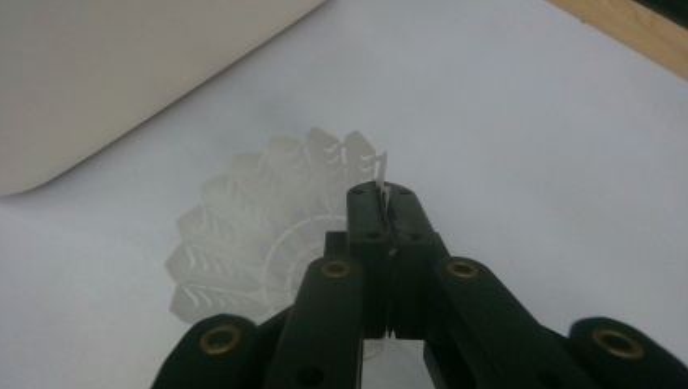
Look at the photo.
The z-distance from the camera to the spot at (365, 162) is 185 millimeters.
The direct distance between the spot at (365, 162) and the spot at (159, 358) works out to 127 millimeters.
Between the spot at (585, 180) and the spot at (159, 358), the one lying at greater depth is the spot at (585, 180).
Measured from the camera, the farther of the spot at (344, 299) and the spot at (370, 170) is the spot at (370, 170).
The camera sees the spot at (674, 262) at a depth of 186 millimeters.
